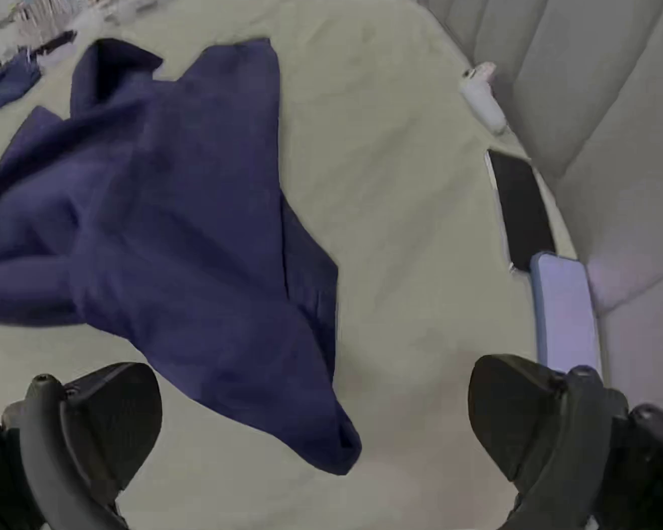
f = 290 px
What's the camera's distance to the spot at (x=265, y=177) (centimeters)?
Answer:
24
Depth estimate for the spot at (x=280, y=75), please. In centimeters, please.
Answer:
31
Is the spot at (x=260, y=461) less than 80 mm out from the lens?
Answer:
nope
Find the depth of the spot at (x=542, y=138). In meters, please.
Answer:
0.26
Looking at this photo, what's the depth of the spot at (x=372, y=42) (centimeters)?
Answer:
39
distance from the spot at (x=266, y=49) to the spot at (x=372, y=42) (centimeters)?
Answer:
19
